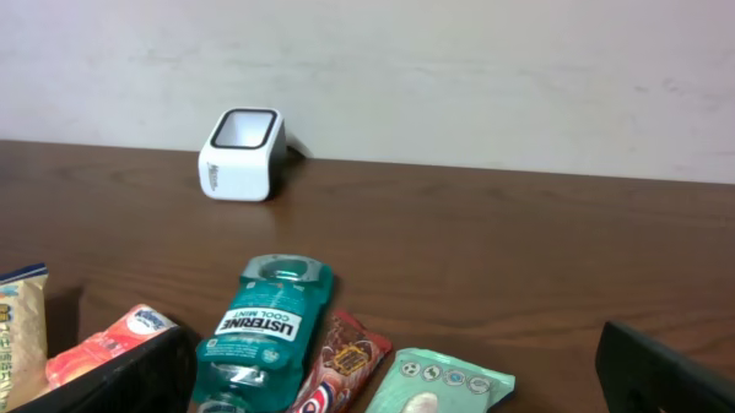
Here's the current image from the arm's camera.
Vertical offset of the snack bag at (437,392) w.r.t. gripper axis, tool frame. [centimetres] -> down by 11.9
Left of the end effector or right of it, where's the snack bag at (437,392)? -> right
I need the approach-axis distance from the fingertips to the snack bag at (437,392). [centimetres] -> 9.7
Left or right: where is the packet at (22,319) relative to the jaws? -> left
How far laterally do the gripper fingers have to travel to be aligned with the small white barcode scanner? [centimetres] -> left by 17.8
gripper pushed 20 cm where it points... still short of the packet at (22,319)? Write 1 for yes and 0 for no. -> 0
